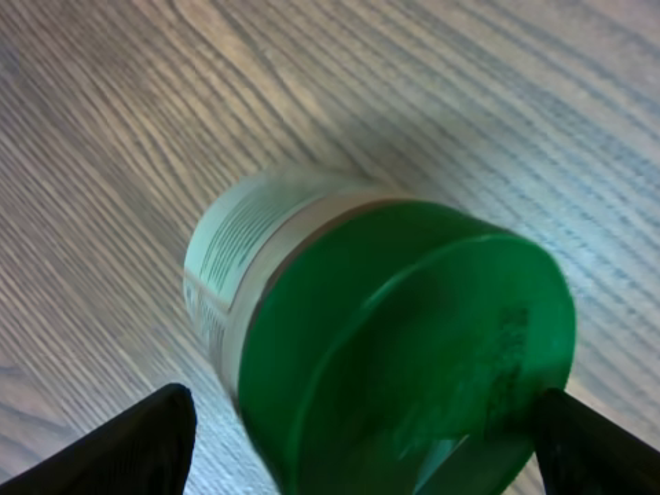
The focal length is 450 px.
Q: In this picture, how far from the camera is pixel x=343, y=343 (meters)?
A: ~0.070 m
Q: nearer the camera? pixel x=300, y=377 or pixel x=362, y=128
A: pixel x=300, y=377
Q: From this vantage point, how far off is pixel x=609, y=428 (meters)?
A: ~0.068 m
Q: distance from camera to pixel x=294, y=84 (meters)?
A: ~0.166 m
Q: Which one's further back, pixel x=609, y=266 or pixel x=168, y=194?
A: pixel x=168, y=194
